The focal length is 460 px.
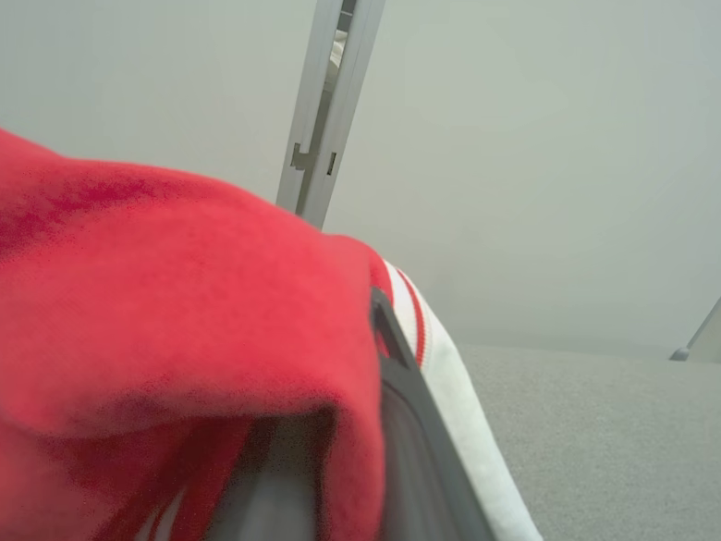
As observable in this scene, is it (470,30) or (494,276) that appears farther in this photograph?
(494,276)

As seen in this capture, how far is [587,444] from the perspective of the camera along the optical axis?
0.419 meters

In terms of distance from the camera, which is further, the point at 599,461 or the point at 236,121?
the point at 236,121

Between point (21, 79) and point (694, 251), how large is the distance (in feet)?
3.786

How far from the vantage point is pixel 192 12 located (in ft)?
1.843

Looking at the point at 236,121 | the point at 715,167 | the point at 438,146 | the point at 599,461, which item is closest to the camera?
the point at 599,461

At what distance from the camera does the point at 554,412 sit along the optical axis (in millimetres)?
457

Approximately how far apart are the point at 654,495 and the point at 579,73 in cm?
58.5

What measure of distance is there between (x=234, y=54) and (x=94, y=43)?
0.556 feet

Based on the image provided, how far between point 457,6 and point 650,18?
11.84 inches

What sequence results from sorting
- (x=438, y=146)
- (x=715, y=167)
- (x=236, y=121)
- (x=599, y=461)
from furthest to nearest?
(x=715, y=167)
(x=438, y=146)
(x=236, y=121)
(x=599, y=461)

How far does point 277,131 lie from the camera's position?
25.63 inches

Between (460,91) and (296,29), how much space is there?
9.67 inches

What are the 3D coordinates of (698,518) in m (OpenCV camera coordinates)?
(0.273, 0.200, 0.361)

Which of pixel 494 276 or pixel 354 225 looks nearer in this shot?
pixel 354 225

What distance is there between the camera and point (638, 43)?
2.306ft

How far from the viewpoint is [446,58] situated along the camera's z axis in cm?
65.4

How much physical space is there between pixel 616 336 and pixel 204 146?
887 mm

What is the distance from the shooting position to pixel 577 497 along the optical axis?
352 mm

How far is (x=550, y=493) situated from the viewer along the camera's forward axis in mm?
352

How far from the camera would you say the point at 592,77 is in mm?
712

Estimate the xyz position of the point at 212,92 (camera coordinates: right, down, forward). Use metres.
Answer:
(-0.198, -0.237, 0.608)

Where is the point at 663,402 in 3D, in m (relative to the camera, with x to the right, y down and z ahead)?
(0.351, 0.154, 0.535)
